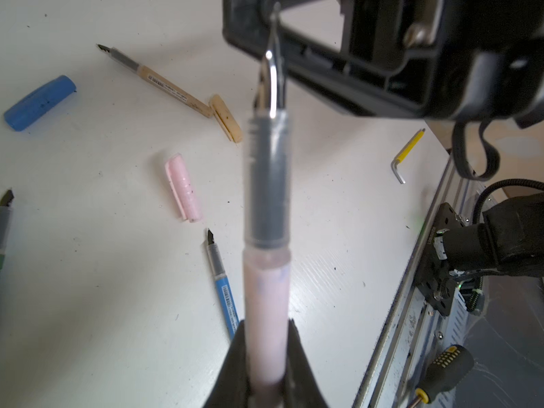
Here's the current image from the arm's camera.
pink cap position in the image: <184, 187>
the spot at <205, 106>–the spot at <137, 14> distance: 130 mm.
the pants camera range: Can't see any pants.
